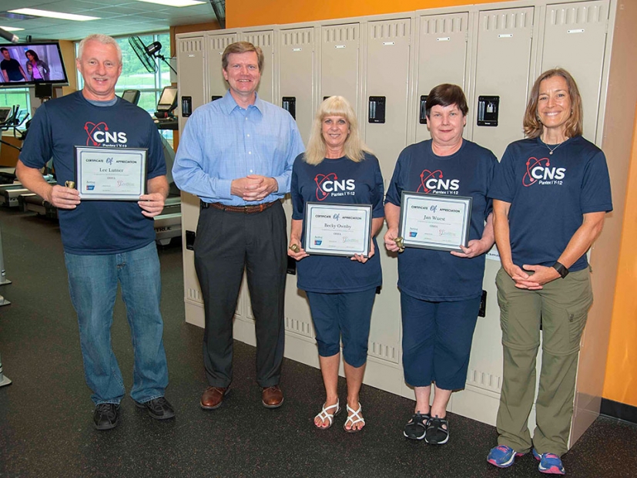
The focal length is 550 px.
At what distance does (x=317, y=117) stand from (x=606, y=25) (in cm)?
127

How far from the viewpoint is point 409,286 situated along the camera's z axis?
253 centimetres

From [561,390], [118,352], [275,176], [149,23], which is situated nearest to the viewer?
[561,390]

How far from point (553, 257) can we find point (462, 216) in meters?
0.40

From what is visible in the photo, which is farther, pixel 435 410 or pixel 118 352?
pixel 118 352

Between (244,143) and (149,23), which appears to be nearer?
(244,143)

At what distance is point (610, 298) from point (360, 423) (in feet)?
4.65

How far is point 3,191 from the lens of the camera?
9.12 m

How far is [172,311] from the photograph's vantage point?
451 centimetres

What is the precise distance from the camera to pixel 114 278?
2.67 meters

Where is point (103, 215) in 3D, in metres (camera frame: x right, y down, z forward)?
(-0.98, -0.11, 2.53)

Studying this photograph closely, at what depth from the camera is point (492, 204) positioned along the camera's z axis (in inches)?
94.6

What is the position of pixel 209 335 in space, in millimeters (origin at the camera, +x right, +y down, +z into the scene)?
(-580, 513, 2928)

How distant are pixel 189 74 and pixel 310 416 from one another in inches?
96.7

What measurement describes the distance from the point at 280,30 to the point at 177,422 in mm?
2320

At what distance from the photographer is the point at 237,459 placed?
8.19 feet

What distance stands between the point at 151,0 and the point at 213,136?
718cm

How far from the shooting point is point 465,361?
8.46ft

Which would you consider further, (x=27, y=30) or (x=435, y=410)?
(x=27, y=30)

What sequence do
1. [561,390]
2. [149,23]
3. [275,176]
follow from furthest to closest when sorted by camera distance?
[149,23] > [275,176] > [561,390]

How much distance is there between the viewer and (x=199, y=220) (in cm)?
284

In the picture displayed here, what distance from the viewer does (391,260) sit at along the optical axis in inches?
123

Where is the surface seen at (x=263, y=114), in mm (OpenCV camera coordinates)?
(-281, -630, 2795)
